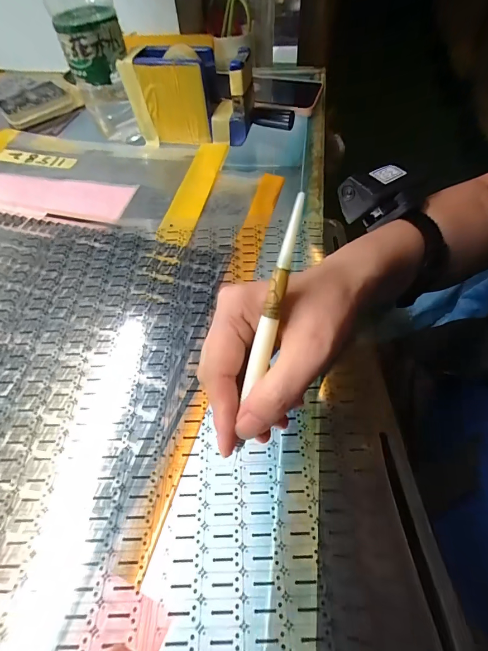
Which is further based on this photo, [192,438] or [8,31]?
[8,31]

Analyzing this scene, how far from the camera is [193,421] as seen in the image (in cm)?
20.8

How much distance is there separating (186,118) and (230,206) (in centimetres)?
13.6

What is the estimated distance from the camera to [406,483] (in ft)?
0.621

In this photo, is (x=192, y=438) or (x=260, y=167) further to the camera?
(x=260, y=167)

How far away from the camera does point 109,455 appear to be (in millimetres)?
197

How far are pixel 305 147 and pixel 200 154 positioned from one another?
0.121 m

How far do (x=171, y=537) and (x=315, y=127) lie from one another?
0.440m

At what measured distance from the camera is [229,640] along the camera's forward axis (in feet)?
0.483

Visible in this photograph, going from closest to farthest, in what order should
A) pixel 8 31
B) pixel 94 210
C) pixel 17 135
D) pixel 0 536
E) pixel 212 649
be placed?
pixel 212 649
pixel 0 536
pixel 94 210
pixel 17 135
pixel 8 31

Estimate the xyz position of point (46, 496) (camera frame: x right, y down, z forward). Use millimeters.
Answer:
(-111, 96, 186)

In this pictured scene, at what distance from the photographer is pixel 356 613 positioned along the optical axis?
15.1 centimetres

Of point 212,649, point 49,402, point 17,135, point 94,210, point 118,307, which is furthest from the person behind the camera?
point 17,135

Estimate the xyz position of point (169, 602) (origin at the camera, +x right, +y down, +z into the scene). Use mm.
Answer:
(-35, 131, 156)

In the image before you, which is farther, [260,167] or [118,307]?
[260,167]

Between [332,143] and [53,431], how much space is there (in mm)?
444

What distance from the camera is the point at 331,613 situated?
0.152 m

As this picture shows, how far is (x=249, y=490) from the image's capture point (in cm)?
18.6

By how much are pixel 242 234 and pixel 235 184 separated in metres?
0.082

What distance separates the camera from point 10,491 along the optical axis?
0.187 metres

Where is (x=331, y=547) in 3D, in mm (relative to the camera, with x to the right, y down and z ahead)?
(45, 113, 168)

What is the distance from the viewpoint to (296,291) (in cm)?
17.7

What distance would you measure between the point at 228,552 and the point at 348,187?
24.5 cm
